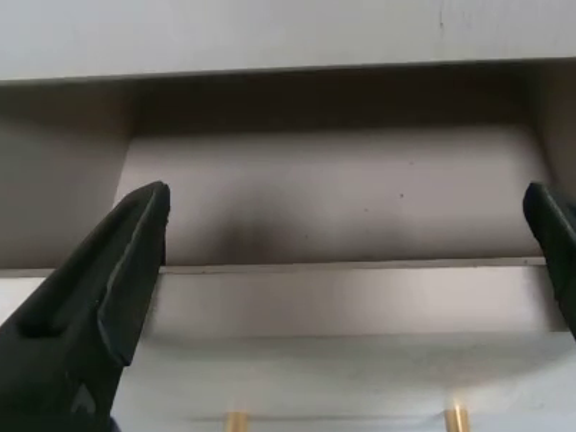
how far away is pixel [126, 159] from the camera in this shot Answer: Approximately 0.331 meters.
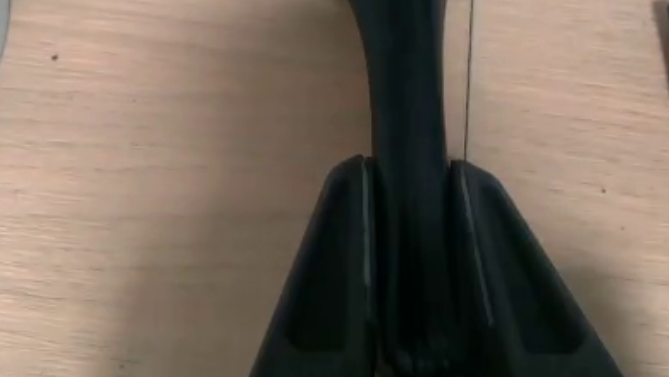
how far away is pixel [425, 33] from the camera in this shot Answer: Approximately 0.134 meters.
